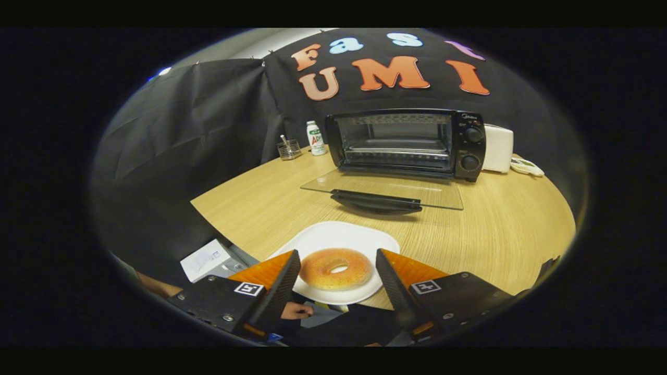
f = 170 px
1. Which is closer to where the photo was taken from, the surface at (309, 169) or the surface at (346, 179)?
The surface at (346, 179).
2. Depth to the black toaster oven at (406, 143), please.
362 mm.
3. i need the depth for the small white bottle at (315, 138)
568 mm.
4. Of the donut at (335, 268) and the dark handle at (377, 200), which lies nearer to the camera?
The donut.
5. What distance separates the surface at (216, 267) from the camera?
662 mm.
6. Can you tell how far the white plate at (338, 237) is from the camera?
215 mm.
7. Please report the distance between the lens and the surface at (471, 188).
253 mm.
8. how far away is the surface at (346, 179) from the black toaster oven at (406, 143)
183 mm.
